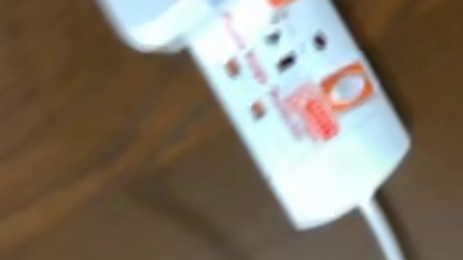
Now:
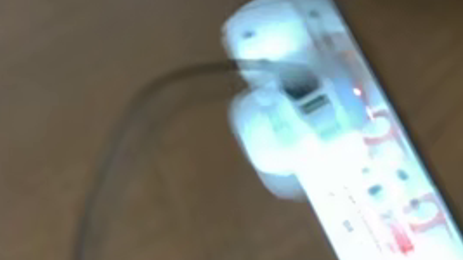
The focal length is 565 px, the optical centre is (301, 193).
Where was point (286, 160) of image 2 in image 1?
[169, 29]
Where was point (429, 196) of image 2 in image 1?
[354, 67]
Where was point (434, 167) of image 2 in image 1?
[362, 28]
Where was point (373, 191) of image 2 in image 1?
[284, 65]
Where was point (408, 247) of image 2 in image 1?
[330, 132]
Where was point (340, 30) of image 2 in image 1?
out of view
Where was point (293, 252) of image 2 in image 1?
[199, 143]
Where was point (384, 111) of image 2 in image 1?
out of view
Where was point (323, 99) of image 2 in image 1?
out of view
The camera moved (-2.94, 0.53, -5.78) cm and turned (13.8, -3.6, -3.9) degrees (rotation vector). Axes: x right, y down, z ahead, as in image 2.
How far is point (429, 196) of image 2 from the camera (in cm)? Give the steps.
Same point in image 1: (354, 67)
Lens distortion: small
Corrected for the turn = (354, 67) rotated by (-13.8, 3.6, 3.9) degrees = (392, 210)
Disparity in x = 392 - 429 = -37 px
Pixels from centre = 392 - 301 = 91 px
Depth = (focal length × move right - pixels from centre × move ahead) / disparity = (565 × (-2.94) - 91 × (-5.78)) / (-37) = (-1661.1 - (-525.98)) / (-37) = -1135.12 / (-37) = 30.7 cm
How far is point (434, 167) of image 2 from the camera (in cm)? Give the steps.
Same point in image 1: (362, 28)
Lens distortion: small
Corrected for the turn = (362, 28) rotated by (-13.8, 3.6, 3.9) degrees = (402, 173)
Disparity in x = 402 - 434 = -32 px
Pixels from centre = 402 - 301 = 101 px
Depth = (focal length × move right - pixels from centre × move ahead) / disparity = (565 × (-2.94) - 101 × (-5.78)) / (-32) = (-1661.1 - (-583.78)) / (-32) = -1077.32 / (-32) = 33.7 cm
